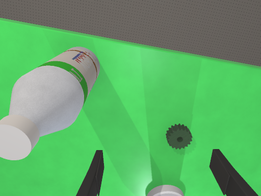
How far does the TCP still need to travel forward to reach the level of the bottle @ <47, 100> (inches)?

0.5 inches

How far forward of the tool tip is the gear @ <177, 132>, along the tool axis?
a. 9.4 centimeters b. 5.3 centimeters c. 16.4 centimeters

c.

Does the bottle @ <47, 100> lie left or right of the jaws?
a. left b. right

a.

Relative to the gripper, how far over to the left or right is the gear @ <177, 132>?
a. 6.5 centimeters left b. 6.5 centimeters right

b.

